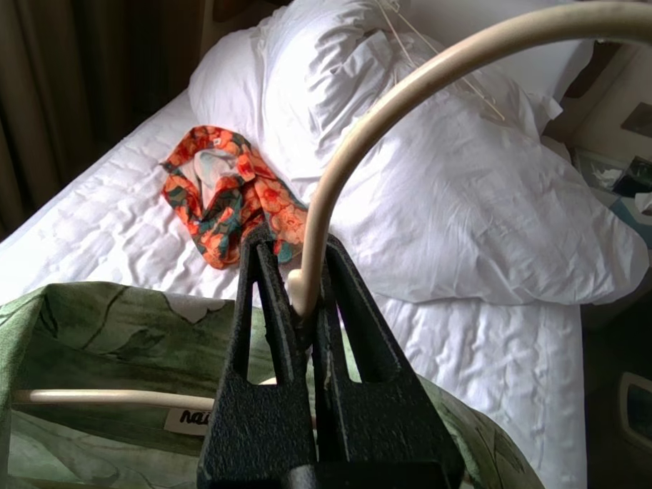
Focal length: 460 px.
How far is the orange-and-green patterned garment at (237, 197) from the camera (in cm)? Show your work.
Actual size ≈ 23.0 cm
Endpoints: (190, 237), (271, 169)
Apparent size = √((271 − 190)² + (237 − 169)²) = 106 px
Depth = focal length × actual size / apparent size = 460 × 23.0 / 106 = 99.8 cm
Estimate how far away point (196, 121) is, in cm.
125.6
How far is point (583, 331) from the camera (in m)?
1.632
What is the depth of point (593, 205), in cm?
96.4
